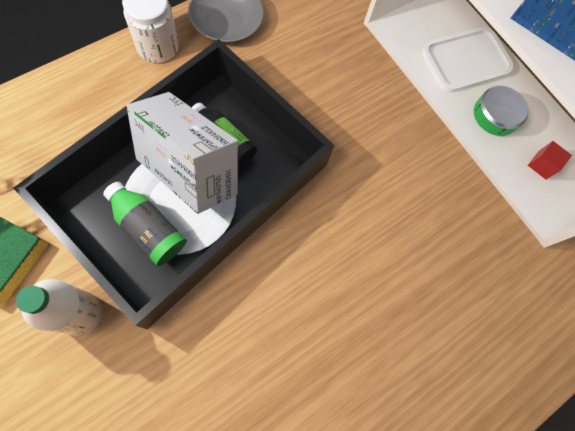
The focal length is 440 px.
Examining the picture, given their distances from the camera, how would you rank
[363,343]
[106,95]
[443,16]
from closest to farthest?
[363,343] → [106,95] → [443,16]

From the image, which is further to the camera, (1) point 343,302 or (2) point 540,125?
(2) point 540,125

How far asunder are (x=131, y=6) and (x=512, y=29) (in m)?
0.552

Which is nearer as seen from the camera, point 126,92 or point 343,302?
point 343,302

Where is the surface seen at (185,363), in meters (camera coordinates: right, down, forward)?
(-0.145, 0.210, 0.628)

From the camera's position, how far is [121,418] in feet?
1.967

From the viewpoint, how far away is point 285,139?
750mm

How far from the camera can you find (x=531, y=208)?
0.741 meters

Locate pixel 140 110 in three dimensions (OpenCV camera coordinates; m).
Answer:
(-0.203, -0.145, 0.612)

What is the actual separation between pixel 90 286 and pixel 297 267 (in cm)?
30.8

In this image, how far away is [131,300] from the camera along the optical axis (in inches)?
24.90

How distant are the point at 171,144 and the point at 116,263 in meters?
0.216

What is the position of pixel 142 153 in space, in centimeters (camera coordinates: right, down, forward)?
(-21.4, -9.2, 65.4)

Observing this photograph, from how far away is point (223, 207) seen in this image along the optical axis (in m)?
0.691

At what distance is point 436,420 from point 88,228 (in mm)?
585

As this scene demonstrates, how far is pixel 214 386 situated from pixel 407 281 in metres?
0.330

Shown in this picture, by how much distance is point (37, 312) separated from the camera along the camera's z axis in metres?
0.496

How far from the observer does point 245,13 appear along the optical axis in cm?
82.3

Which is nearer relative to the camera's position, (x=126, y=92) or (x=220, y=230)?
(x=220, y=230)

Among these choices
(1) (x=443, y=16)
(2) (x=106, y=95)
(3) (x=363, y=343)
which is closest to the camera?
(3) (x=363, y=343)

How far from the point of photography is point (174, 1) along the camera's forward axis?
1.271m

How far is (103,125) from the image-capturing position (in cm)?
65.1

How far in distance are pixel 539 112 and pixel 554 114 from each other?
29 mm
